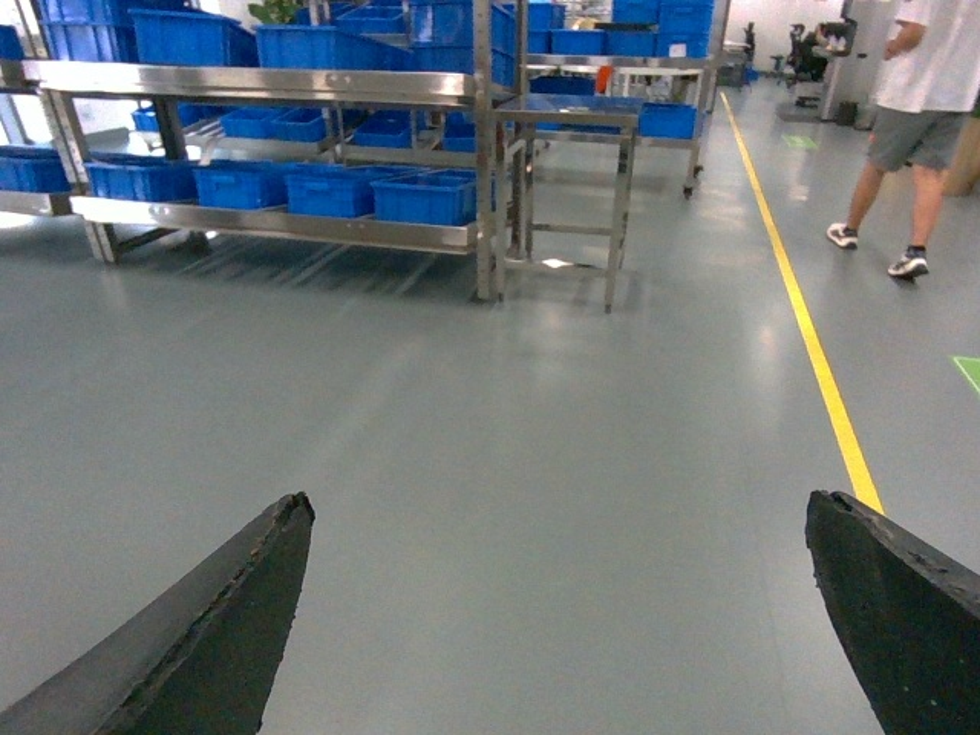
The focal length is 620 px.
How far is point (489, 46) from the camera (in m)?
2.13
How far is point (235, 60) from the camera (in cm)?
232.1
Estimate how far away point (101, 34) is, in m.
2.35
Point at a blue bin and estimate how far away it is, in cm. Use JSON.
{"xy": [77, 42], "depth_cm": 240.5}
